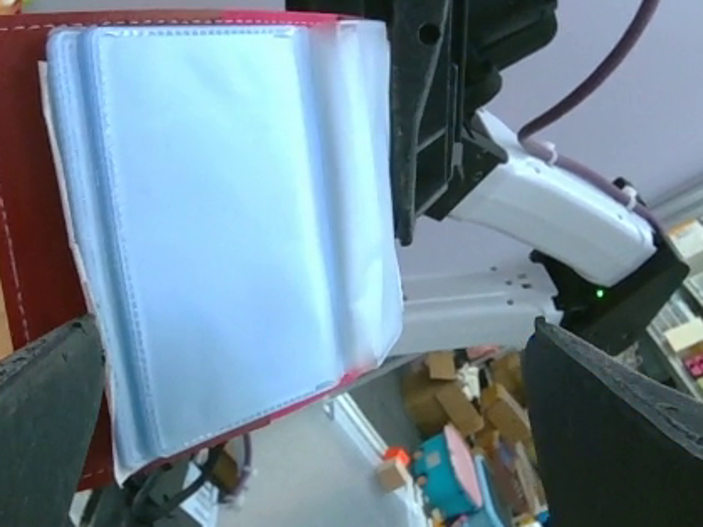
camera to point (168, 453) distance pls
0.157 m
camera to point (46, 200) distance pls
0.139 m
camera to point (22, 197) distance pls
0.139 m
